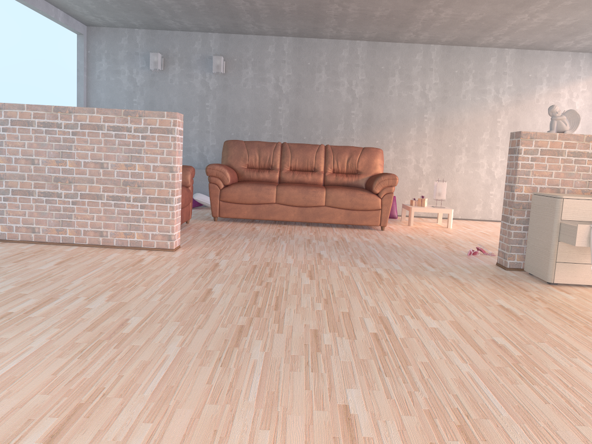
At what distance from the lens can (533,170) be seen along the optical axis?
3.84m

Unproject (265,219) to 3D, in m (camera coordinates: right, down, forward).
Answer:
(-0.35, -0.03, 5.84)

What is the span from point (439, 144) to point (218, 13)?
140 inches

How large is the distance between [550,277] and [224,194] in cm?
350

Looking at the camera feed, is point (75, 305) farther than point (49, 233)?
No

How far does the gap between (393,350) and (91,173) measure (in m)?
2.79

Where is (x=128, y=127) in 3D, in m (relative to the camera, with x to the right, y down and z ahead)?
(-1.26, -0.71, 3.85)

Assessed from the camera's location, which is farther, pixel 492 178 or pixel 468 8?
pixel 492 178

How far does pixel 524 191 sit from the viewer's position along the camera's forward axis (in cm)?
386

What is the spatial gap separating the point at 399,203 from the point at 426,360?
18.6 feet

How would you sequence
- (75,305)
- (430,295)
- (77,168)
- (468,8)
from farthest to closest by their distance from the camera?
(468,8) → (77,168) → (430,295) → (75,305)

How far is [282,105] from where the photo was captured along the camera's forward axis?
24.3ft

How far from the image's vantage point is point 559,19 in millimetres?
5768

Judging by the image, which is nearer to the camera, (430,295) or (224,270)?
(430,295)

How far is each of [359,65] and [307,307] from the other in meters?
5.44

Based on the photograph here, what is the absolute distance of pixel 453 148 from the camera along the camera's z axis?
7.44m

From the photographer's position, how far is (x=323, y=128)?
7425 mm

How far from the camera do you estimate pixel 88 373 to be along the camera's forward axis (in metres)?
1.74

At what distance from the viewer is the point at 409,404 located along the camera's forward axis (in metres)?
1.64

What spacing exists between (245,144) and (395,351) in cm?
481

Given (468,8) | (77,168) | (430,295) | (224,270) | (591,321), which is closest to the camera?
(591,321)

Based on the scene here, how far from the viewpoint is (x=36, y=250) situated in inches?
146

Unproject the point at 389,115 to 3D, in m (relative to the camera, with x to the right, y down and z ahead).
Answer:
(1.35, -1.53, 7.39)
